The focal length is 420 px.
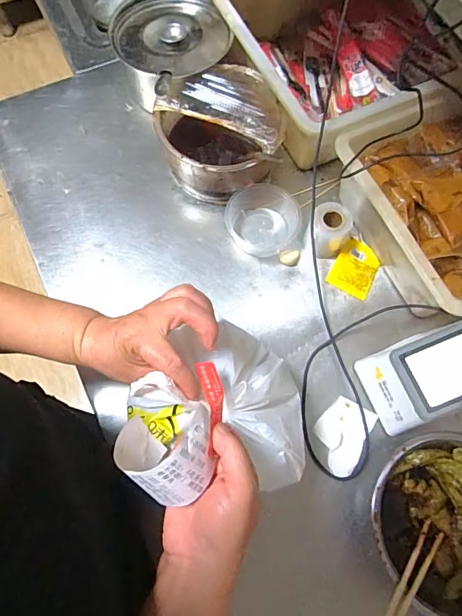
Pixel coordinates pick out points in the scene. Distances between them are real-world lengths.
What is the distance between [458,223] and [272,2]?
525 mm

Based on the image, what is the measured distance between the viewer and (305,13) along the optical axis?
2.392 feet

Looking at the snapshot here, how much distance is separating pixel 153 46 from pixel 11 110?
26.0 centimetres

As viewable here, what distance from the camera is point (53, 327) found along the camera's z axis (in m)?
0.364

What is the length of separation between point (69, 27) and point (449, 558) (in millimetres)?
994

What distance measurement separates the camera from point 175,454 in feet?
1.004

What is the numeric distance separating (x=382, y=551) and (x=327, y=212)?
1.320 feet

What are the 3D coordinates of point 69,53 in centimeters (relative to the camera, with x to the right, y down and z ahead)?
(-28.1, -44.4, 73.3)

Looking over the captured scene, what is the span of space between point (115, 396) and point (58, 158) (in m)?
0.376

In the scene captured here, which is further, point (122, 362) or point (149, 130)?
point (149, 130)

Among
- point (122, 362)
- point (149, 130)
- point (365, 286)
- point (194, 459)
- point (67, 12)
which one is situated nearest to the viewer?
point (194, 459)

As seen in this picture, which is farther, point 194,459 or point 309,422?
point 309,422

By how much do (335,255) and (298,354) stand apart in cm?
15.6

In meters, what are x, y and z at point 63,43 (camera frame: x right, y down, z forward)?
(-0.292, -0.462, 0.731)

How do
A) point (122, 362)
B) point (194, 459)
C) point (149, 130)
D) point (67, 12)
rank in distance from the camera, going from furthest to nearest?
point (67, 12) → point (149, 130) → point (122, 362) → point (194, 459)

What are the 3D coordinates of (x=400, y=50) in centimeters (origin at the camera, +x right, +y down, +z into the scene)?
(27.7, -42.0, 68.6)

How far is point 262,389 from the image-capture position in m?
0.402

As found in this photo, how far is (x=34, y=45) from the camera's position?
1842mm

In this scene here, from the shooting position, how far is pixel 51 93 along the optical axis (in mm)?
687

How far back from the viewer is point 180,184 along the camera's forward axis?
0.634 m

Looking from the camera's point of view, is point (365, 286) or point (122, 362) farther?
point (365, 286)

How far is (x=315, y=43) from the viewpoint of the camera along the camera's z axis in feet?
2.331

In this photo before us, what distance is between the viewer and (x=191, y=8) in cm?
64.2
